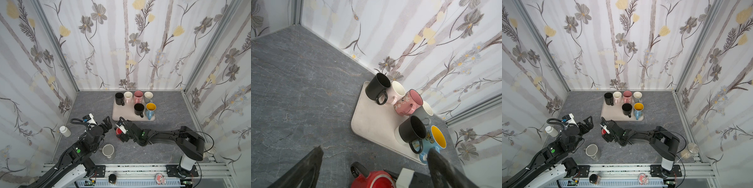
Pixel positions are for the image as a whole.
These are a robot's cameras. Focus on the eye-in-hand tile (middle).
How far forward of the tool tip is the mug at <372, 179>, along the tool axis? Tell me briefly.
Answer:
The mug at <372, 179> is 5.8 centimeters ahead.
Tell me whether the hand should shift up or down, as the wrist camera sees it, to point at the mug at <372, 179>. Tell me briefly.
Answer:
Go down.
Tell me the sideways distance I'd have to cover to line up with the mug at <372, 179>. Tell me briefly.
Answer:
0.4 centimeters left, more or less.
